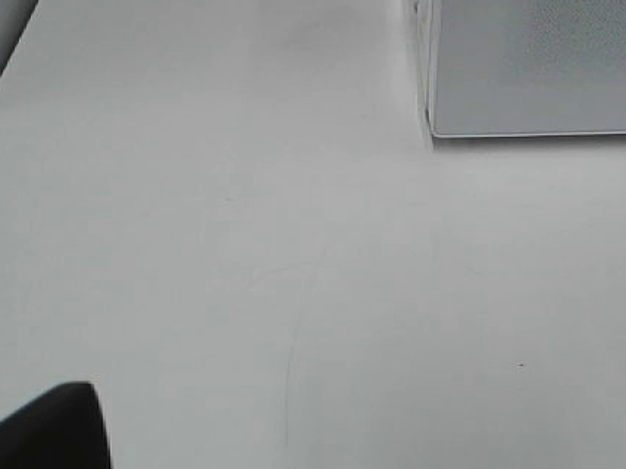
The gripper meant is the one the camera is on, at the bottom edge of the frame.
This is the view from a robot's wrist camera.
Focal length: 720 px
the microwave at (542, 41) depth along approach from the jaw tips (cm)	38.5
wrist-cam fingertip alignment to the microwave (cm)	10.3 right; 4.4 up
